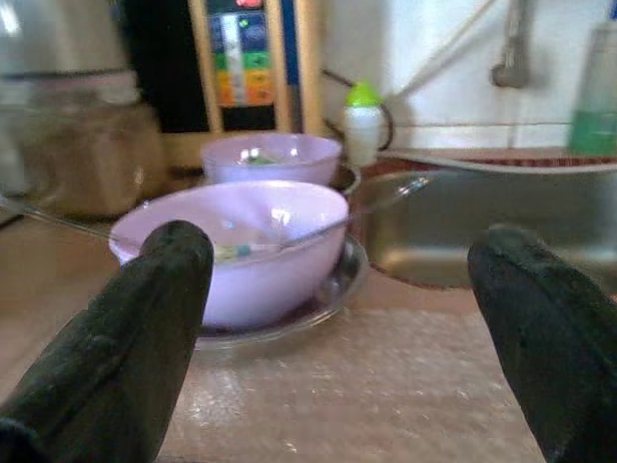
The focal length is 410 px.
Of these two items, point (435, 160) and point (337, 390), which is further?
point (435, 160)

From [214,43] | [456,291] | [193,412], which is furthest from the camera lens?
[214,43]

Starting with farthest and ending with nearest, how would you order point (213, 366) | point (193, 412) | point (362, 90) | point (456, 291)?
1. point (362, 90)
2. point (456, 291)
3. point (213, 366)
4. point (193, 412)

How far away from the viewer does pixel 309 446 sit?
181 mm

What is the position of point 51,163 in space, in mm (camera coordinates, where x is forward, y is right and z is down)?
(406, -258, -68)

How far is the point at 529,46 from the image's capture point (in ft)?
1.848

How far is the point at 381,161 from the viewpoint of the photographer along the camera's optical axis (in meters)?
0.584

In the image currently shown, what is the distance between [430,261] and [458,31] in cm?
32.7

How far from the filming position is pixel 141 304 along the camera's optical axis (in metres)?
0.068

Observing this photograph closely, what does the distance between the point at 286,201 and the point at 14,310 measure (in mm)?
215

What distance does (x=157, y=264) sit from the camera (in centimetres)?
7.9

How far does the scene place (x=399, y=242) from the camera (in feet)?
1.954

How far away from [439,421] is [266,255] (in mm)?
113

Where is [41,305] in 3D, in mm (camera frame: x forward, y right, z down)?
(302, -199, 55)

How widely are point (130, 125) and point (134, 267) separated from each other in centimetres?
39.0

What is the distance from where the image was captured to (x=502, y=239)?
0.091m

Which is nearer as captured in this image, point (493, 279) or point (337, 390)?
point (493, 279)

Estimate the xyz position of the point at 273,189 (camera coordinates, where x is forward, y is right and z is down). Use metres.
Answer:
(0.320, -0.028, -0.033)

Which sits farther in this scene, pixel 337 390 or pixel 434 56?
pixel 434 56

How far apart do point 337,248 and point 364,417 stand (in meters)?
0.094

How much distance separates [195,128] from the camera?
512 millimetres

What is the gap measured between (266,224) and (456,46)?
0.447 meters

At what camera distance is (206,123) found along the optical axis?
0.507m
